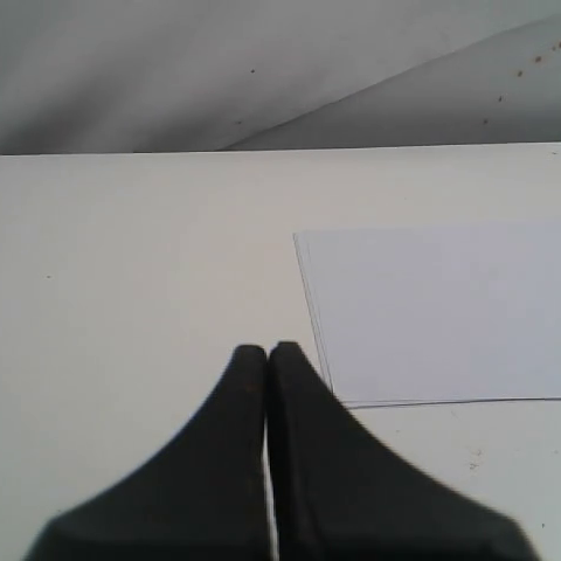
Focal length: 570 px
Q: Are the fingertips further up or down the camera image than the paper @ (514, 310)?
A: down
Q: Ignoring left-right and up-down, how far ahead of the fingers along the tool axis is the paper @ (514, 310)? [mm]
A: 287
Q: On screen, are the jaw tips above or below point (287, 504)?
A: above
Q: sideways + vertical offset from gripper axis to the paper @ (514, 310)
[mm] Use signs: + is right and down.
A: [+185, +117]
